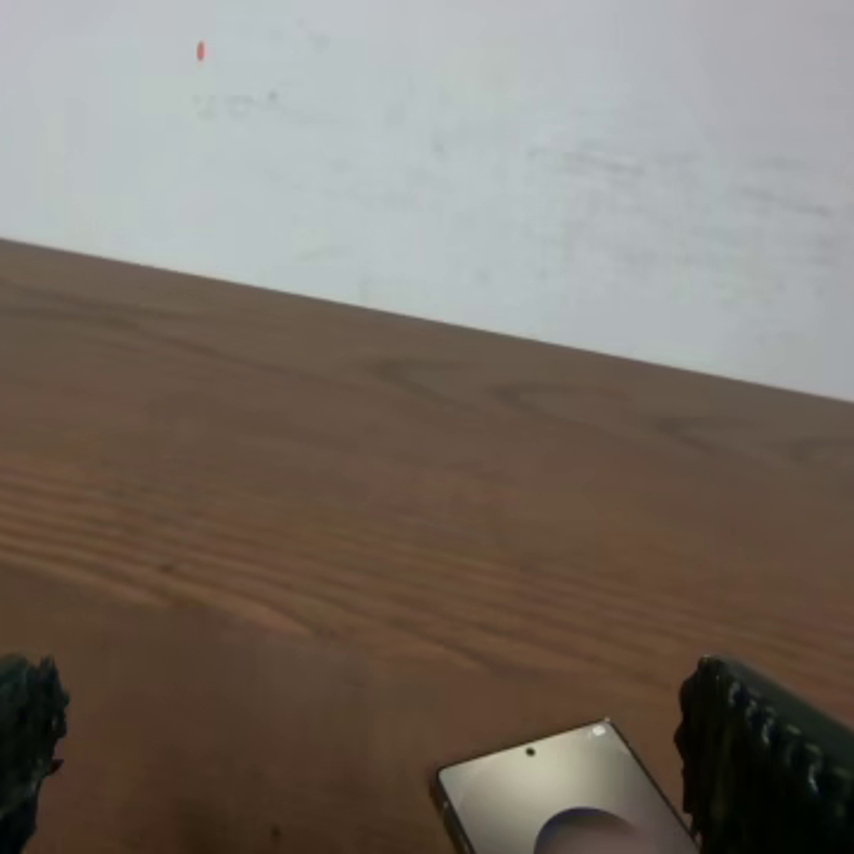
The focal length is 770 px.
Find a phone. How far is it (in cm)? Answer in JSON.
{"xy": [561, 795], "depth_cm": 26.2}
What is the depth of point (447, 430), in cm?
47.3
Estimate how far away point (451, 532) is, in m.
0.391
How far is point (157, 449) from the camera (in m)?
0.410
